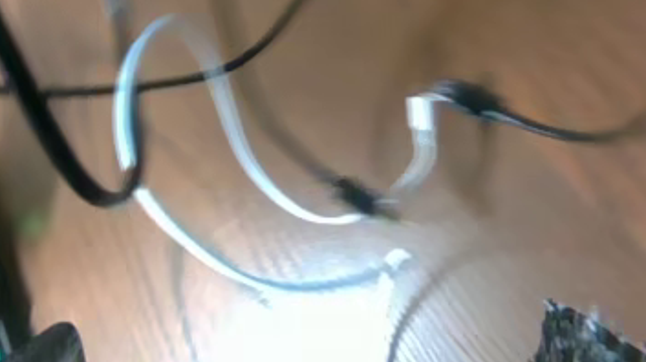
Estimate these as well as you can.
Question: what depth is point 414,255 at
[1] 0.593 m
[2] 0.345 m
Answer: 2

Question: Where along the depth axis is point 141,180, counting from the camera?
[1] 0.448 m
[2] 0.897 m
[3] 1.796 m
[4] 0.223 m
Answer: 1

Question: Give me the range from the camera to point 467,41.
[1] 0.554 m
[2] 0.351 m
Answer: 2

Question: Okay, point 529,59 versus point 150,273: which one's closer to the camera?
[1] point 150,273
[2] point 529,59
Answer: 2

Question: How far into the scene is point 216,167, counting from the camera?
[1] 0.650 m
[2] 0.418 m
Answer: 2

